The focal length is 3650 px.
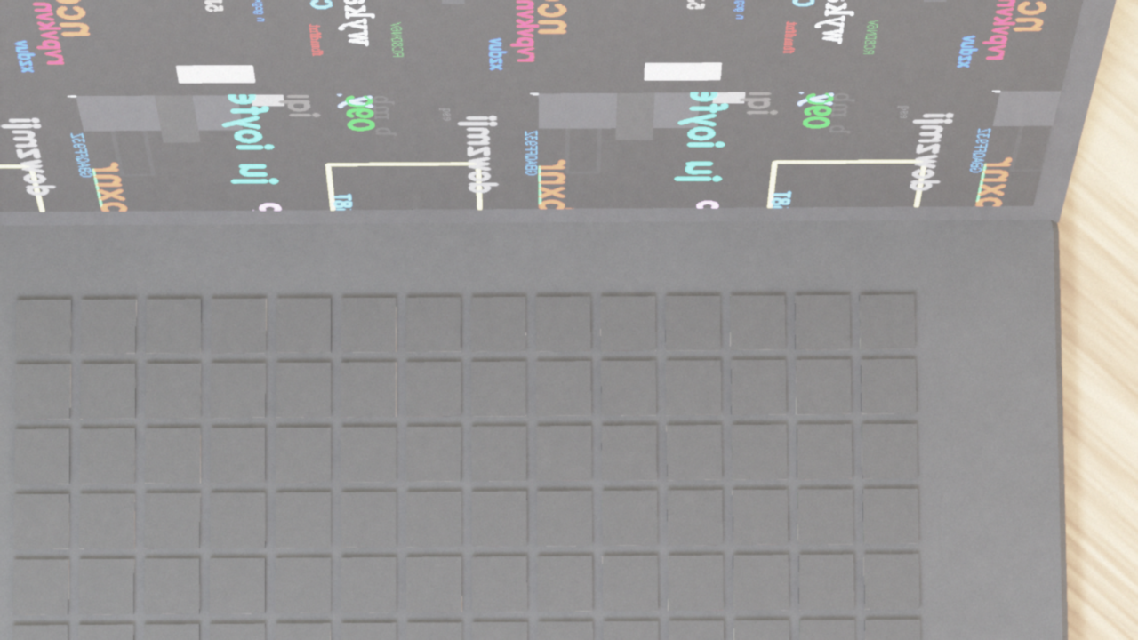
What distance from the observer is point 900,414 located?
1068 millimetres

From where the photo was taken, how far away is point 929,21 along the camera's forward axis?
97.6 centimetres

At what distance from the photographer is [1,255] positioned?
107.2 centimetres

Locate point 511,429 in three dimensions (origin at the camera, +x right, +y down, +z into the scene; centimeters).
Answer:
(-1.7, 3.2, 106.6)

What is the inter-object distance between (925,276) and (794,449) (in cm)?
6.4

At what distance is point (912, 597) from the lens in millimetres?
1061

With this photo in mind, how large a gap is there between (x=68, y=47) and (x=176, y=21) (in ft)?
0.108

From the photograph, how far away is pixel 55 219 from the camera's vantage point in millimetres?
1070

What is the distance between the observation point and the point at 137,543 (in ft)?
3.485

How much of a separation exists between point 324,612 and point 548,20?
0.646 ft

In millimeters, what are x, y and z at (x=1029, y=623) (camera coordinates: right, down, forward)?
(134, 88, 1061)

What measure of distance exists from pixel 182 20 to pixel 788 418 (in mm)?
221

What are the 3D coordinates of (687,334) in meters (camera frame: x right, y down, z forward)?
(0.035, 0.004, 1.069)

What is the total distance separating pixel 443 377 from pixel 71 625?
5.10 inches

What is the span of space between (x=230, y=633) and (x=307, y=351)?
8.5 centimetres

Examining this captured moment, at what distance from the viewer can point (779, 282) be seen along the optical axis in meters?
1.072

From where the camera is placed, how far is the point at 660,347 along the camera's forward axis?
107.0cm

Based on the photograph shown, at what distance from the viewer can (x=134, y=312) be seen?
3.507 feet
